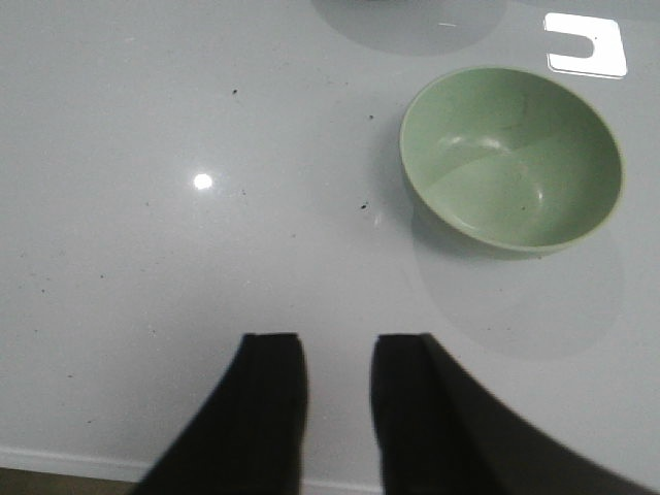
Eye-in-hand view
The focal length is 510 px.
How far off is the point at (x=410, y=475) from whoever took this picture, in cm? 7.9
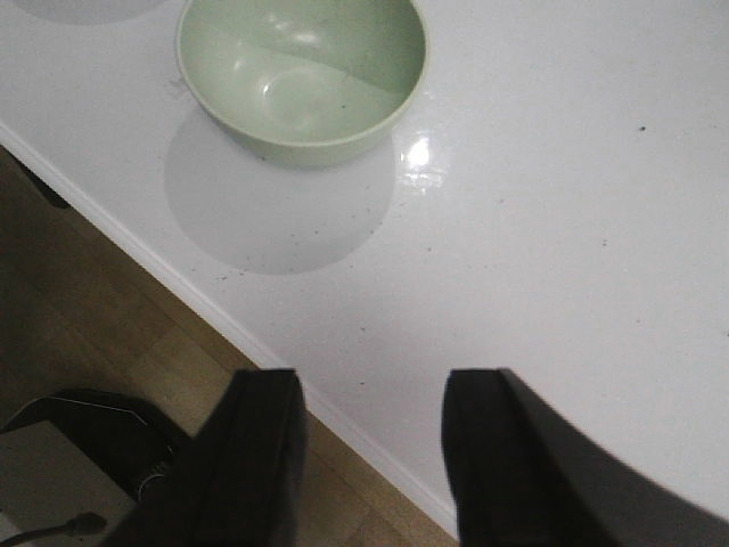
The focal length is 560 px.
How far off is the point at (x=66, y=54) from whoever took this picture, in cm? 36.0
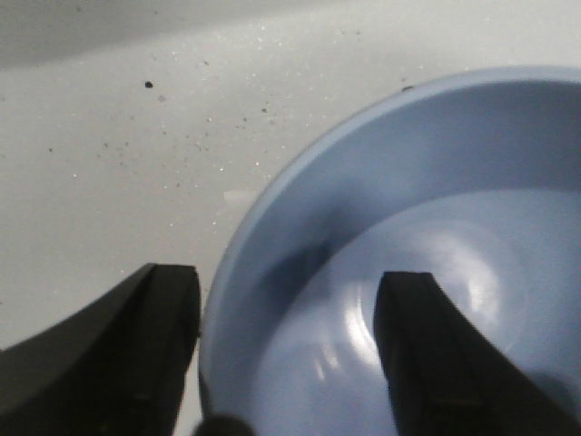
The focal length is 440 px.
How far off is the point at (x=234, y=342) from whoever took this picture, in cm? 11.2
